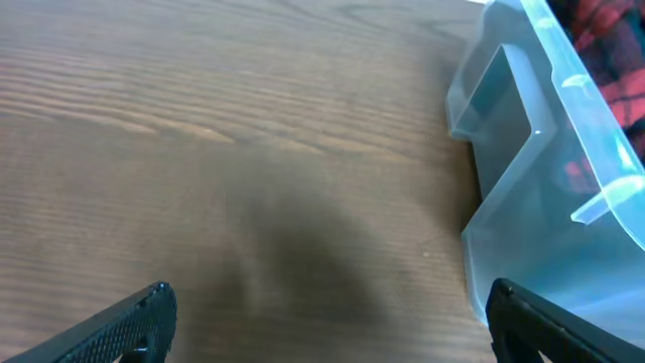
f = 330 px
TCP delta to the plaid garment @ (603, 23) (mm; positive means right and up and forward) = [154, 72, 129]
